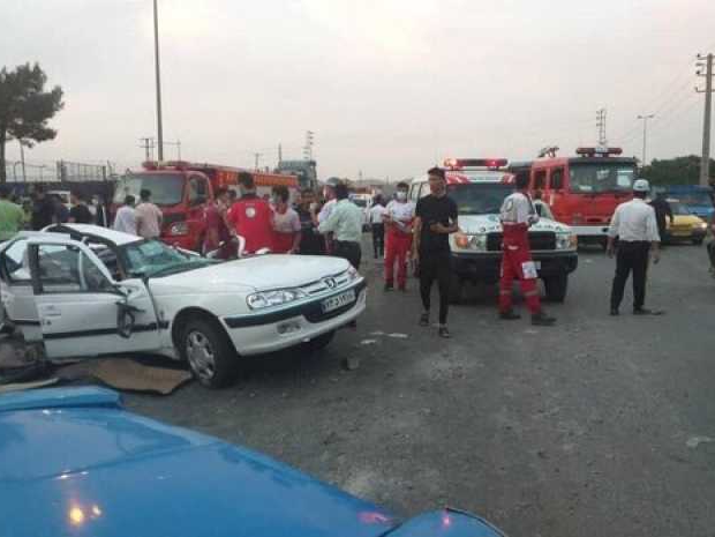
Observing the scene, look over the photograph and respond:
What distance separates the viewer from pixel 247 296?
542cm

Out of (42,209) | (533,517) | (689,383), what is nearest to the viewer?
(533,517)

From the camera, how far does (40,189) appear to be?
616 inches

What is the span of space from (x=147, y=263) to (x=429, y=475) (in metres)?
3.72

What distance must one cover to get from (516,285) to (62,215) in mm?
10249

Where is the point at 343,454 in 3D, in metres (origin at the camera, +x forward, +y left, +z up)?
(4.27, 0.09, -1.19)

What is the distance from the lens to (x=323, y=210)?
1066 cm

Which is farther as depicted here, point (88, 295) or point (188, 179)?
point (188, 179)

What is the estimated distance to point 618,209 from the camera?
866 cm

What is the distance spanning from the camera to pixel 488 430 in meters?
4.58

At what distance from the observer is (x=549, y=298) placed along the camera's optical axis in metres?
9.75

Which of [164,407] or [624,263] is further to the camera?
[624,263]

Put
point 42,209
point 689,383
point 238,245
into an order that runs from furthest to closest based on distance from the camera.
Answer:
point 42,209 > point 238,245 > point 689,383

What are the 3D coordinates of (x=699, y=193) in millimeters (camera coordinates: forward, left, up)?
(22864, -11721, 2570)

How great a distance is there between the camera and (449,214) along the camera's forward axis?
748 cm

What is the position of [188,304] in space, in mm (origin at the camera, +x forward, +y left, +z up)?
(5607, 1422, -301)

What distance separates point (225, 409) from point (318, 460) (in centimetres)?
132

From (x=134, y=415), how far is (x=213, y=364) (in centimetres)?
328

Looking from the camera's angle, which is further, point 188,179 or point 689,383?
point 188,179

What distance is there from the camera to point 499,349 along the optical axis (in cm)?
683

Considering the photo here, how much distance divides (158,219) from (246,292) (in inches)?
295

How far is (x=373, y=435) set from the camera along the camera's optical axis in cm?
455

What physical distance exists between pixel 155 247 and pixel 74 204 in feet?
26.9
